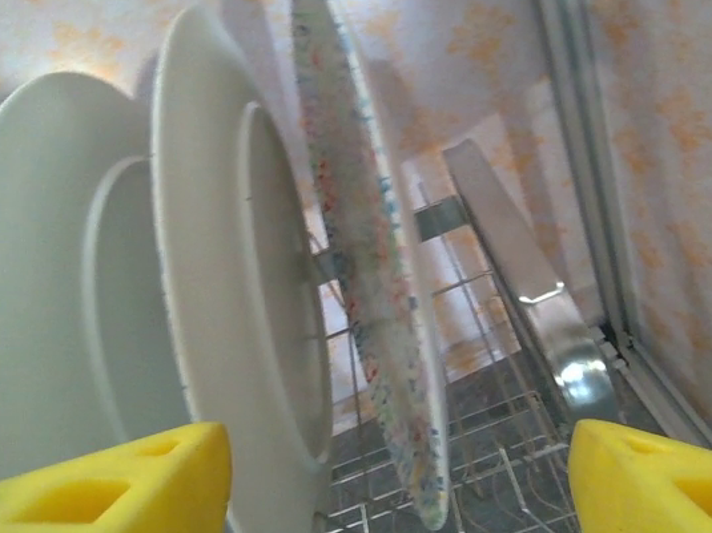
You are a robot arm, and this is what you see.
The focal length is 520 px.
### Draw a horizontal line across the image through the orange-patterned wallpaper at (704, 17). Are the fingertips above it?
No.

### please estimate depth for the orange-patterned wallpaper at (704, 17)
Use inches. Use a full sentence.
The estimated depth of the orange-patterned wallpaper at (704, 17) from the camera is 11.5 inches.

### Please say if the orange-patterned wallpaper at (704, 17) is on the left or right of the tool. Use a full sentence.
In this image, the orange-patterned wallpaper at (704, 17) sits on the gripper's right.

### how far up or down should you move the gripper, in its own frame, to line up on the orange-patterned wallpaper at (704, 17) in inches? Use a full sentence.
The TCP, moving up or down in the tool frame to center on the orange-patterned wallpaper at (704, 17), needs to go 2.5 inches up.

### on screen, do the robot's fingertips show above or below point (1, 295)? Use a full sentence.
In the picture, the robot's fingertips are below point (1, 295).

